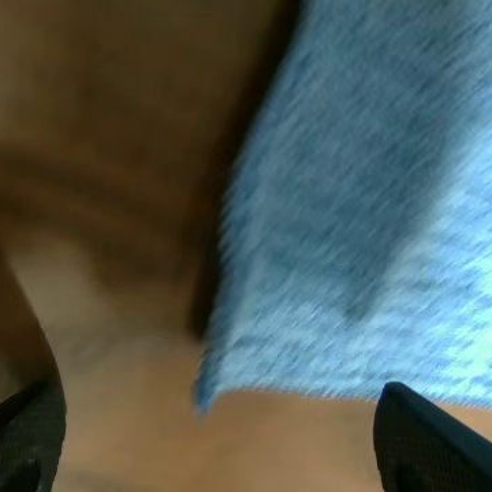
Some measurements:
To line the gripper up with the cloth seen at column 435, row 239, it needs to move 5.7 cm to the right.
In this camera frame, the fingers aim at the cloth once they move up.
